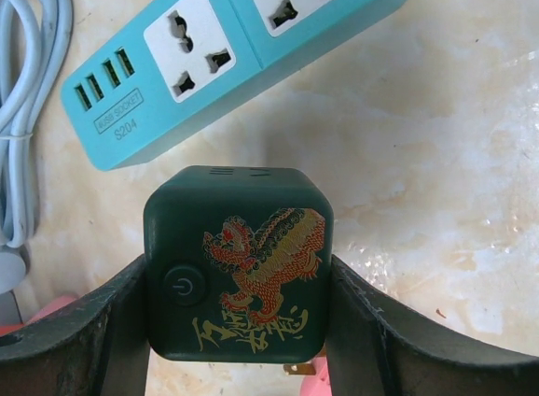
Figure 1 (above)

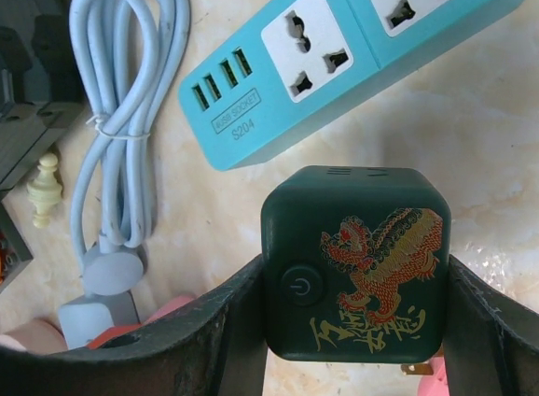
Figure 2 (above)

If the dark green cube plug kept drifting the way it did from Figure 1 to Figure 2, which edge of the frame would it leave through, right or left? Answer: Right.
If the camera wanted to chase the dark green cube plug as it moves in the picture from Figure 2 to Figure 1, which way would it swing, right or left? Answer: Left.
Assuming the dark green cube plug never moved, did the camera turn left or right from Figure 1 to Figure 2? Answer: Left.
